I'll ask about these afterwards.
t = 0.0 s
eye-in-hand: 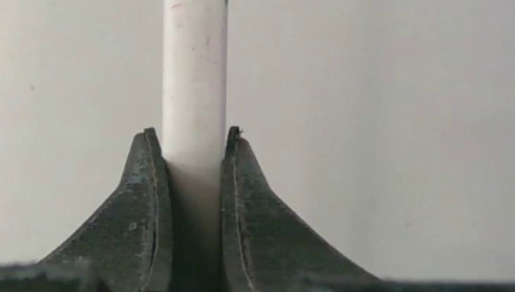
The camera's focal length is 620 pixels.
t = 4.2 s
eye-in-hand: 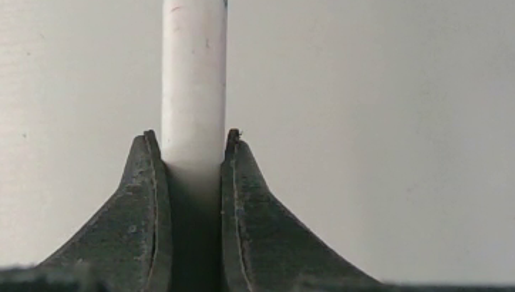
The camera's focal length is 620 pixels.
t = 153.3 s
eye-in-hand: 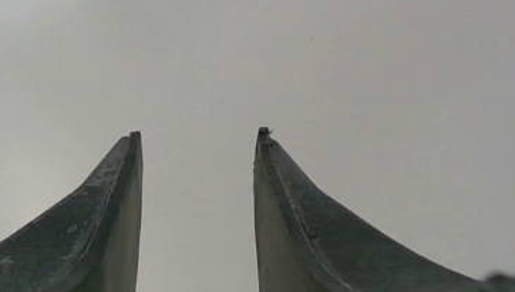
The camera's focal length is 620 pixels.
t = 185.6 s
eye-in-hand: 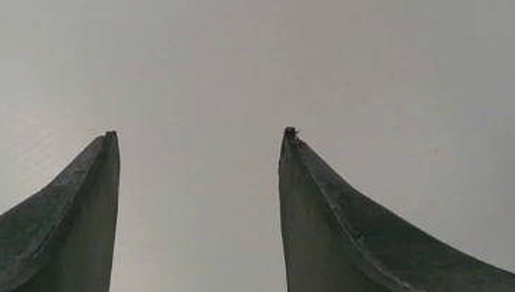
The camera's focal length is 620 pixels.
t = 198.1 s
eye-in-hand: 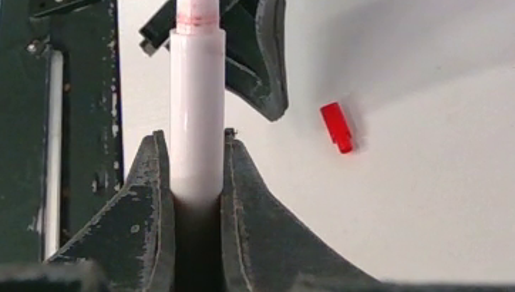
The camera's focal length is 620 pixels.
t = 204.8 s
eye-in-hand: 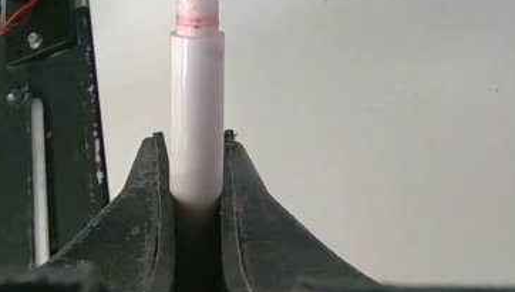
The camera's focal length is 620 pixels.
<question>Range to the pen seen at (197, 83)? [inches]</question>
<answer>approximately 3.9 inches</answer>
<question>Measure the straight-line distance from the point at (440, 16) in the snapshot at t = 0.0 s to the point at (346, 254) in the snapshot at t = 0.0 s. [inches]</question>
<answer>approximately 5.7 inches</answer>
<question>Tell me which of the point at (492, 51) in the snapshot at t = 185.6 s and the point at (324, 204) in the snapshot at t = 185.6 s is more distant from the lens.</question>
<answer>the point at (492, 51) in the snapshot at t = 185.6 s</answer>
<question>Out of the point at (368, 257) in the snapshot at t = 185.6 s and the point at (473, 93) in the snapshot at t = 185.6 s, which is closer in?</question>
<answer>the point at (368, 257) in the snapshot at t = 185.6 s</answer>
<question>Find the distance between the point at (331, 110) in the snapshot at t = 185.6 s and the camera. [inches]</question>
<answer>approximately 13.6 inches</answer>
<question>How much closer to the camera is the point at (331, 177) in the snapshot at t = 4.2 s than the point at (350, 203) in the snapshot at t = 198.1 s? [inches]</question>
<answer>2.2 inches</answer>
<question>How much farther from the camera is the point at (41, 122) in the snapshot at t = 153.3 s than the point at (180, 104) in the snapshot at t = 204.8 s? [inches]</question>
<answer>13.8 inches</answer>
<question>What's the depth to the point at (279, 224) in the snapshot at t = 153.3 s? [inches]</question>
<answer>approximately 3.9 inches</answer>
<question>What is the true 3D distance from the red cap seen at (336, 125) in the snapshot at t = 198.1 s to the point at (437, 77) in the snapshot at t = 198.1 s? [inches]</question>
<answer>approximately 3.0 inches</answer>
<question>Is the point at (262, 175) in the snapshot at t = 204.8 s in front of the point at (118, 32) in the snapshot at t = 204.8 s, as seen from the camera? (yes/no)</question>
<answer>yes</answer>
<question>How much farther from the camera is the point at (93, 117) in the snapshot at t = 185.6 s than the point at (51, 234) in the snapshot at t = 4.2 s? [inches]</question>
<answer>1.9 inches</answer>
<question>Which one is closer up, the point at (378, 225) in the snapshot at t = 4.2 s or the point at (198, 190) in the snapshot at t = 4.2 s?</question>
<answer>the point at (198, 190) in the snapshot at t = 4.2 s</answer>
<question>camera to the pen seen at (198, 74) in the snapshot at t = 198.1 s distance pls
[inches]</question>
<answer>approximately 3.7 inches</answer>
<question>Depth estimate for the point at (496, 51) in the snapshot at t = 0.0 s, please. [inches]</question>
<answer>approximately 14.1 inches</answer>
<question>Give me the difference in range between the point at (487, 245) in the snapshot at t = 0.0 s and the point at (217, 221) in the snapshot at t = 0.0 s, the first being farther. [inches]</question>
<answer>approximately 9.8 inches</answer>
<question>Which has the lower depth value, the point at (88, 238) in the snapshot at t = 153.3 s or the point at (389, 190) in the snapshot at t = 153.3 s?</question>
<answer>the point at (88, 238) in the snapshot at t = 153.3 s</answer>
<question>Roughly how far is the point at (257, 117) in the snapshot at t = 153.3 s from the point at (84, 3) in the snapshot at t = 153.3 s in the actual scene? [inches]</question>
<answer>approximately 6.9 inches</answer>
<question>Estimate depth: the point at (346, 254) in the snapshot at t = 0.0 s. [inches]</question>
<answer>approximately 13.0 inches</answer>
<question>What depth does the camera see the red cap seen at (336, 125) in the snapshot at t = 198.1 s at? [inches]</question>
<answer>approximately 15.9 inches</answer>
